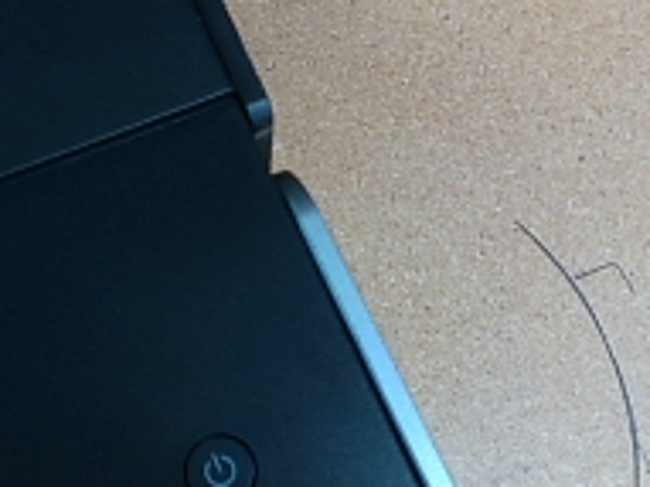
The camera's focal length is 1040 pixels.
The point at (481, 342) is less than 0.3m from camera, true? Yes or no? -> No.
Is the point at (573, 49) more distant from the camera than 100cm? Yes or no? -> No.
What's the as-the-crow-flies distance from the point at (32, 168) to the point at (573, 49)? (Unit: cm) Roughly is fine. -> 42cm.
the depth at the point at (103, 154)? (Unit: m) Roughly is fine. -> 0.19m.
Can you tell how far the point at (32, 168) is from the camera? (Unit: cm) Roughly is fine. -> 19cm.
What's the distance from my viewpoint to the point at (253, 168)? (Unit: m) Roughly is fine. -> 0.20m.
